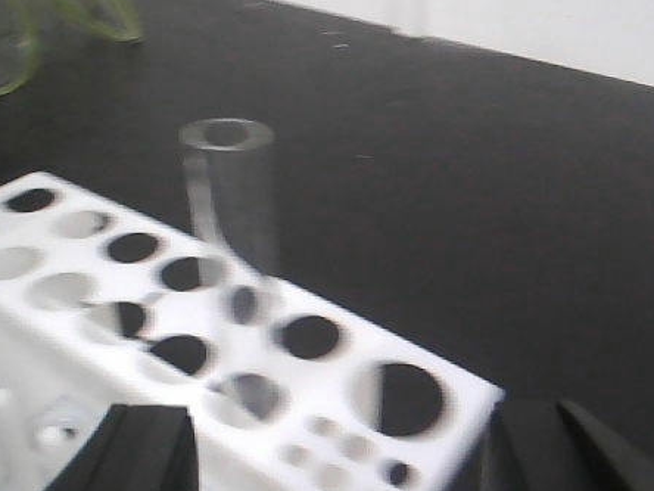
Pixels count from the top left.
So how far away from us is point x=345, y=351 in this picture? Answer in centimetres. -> Roughly 23.9 centimeters.
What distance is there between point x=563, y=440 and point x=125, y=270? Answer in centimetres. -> Roughly 20.2 centimeters.
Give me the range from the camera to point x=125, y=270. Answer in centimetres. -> Roughly 27.1 centimeters.
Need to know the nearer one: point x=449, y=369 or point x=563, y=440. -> Point x=563, y=440.
